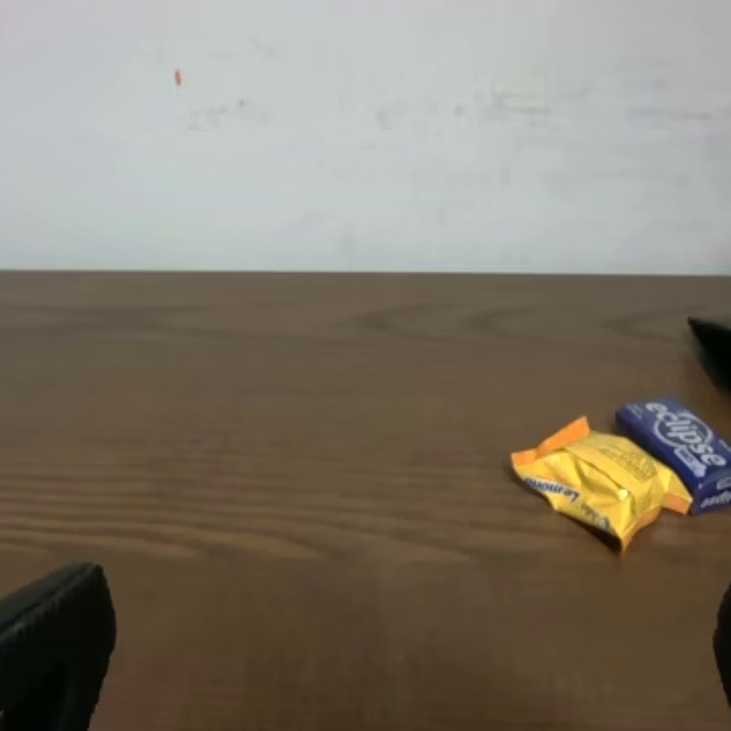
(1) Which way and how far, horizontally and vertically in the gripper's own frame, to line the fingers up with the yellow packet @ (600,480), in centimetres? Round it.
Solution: 10 cm to the right / 12 cm down
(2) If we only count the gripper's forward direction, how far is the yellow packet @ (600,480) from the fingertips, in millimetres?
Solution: 200 mm
